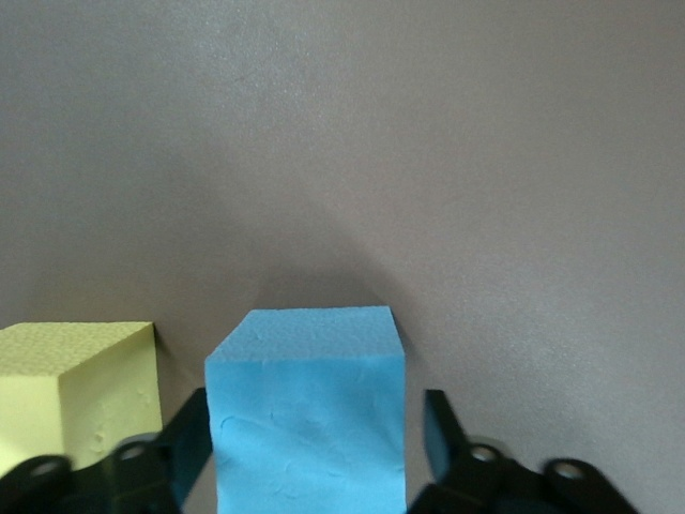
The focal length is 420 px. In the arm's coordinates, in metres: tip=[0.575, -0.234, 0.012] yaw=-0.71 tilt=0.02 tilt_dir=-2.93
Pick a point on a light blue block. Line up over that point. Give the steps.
Light blue block: at (307, 423)
Going straight down, the gripper lands at: (319, 418)
Offset right in the picture ≈ 0.000 m
Offset up in the picture ≈ 0.018 m
Picture right, in the arm's axes = (cos(yaw), sin(yaw)) = (cos(-0.71), sin(-0.71)) = (0.758, -0.652)
Picture up, in the arm's axes = (-sin(yaw), cos(yaw)) = (0.652, 0.758)
Move = offset right · picture right + offset up · picture up = 0.000 · (0.758, -0.652) + 0.018 · (0.652, 0.758) = (0.012, 0.014) m
Goal = tip + move = (0.575, -0.234) + (0.012, 0.014) = (0.587, -0.220) m
Distance to move = √(0.012² + 0.014²) = 0.018 m
Lined up before the move (within 0.02 m)? 0.018 < 0.02, so yes
